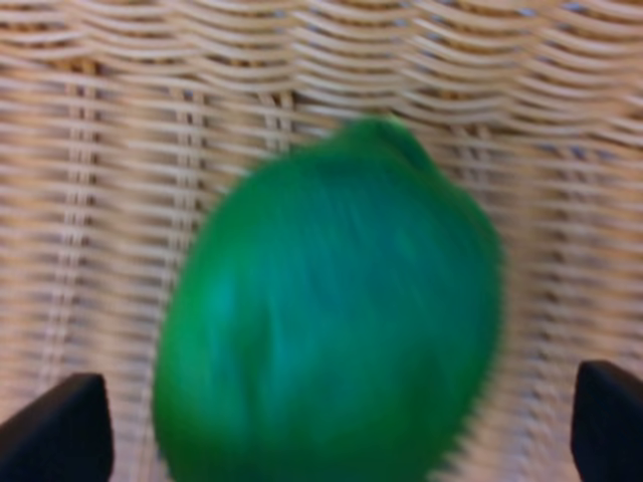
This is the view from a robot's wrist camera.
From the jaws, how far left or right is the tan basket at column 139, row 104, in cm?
left: 5.2
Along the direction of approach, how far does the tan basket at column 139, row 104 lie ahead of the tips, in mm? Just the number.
65
